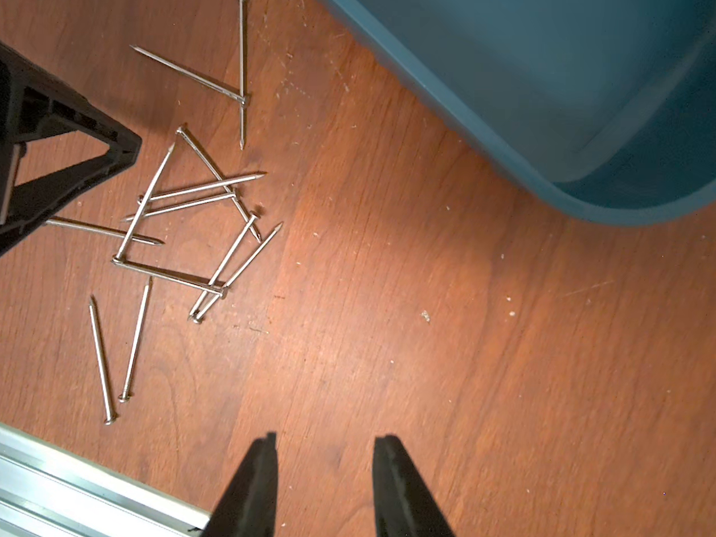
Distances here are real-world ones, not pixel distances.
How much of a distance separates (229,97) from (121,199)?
84 mm

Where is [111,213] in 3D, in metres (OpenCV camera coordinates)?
(-0.143, -0.030, 0.212)

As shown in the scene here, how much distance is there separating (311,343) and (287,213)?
71 millimetres

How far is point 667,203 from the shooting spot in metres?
0.139

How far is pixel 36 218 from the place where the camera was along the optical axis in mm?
164

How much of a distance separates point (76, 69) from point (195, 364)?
171 millimetres

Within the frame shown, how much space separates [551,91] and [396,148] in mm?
80

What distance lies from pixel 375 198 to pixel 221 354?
123 millimetres

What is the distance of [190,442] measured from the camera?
0.234 meters

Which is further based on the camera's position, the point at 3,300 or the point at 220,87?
the point at 3,300

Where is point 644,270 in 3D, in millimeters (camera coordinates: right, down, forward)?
(148, 0, 210)

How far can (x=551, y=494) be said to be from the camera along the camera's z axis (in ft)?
0.762

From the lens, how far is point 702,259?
0.209 metres

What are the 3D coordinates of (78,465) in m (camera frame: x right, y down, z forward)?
(-0.177, 0.116, 0.238)

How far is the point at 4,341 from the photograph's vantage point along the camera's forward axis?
22.6cm

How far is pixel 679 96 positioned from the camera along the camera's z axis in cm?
18.6

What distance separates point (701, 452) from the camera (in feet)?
0.740

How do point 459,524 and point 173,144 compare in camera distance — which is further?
point 459,524

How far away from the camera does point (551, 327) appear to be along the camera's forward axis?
21.6 centimetres

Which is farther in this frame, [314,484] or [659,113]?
[314,484]

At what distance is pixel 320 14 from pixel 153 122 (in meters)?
0.107
